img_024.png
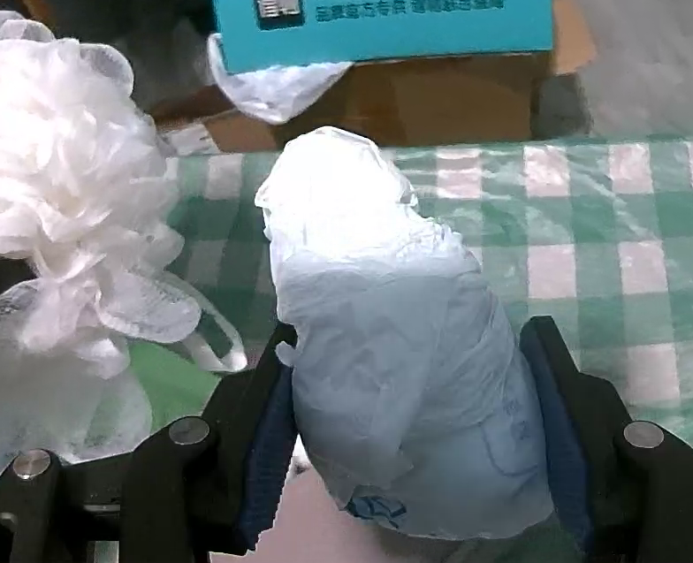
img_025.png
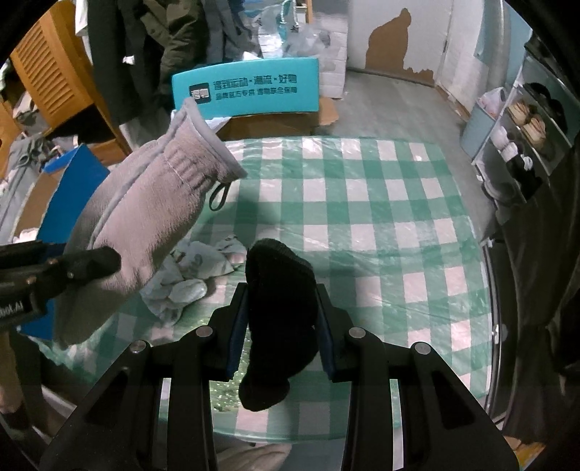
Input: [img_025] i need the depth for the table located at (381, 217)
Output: 27.2 centimeters.
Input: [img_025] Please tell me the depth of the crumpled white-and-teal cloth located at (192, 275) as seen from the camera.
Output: 22.8 centimeters.
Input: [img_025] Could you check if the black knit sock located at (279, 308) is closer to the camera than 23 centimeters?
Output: Yes.
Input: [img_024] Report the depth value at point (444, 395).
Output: 10.5 centimeters.
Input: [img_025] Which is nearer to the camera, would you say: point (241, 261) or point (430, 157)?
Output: Point (241, 261).
